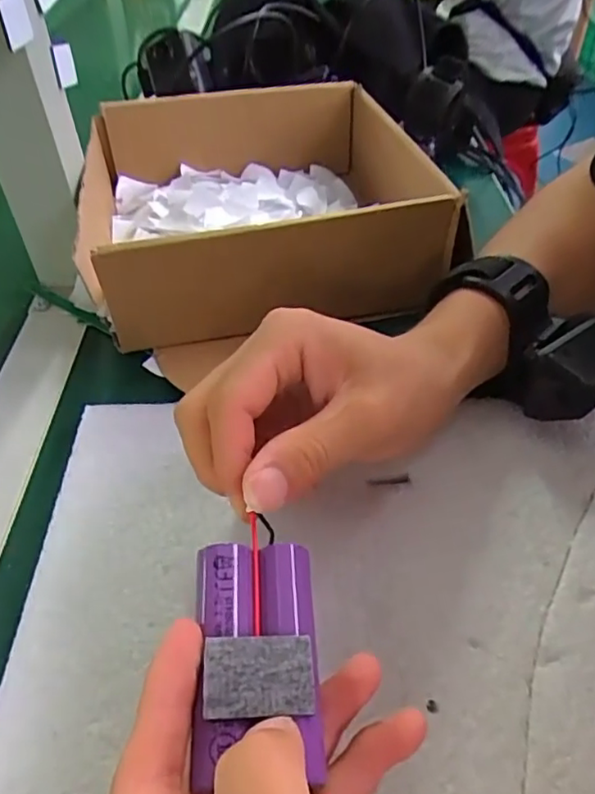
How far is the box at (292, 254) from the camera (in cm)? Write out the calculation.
Opposite edges: (76, 230), (463, 197)
True size ≈ 26.4 cm
Apparent size = √((463 - 76)² + (230 - 197)²) = 388 px
Focal length ≈ 590 px
Depth = focal length · true size / apparent size = 590 · 26.4 / 388 = 40.1 cm
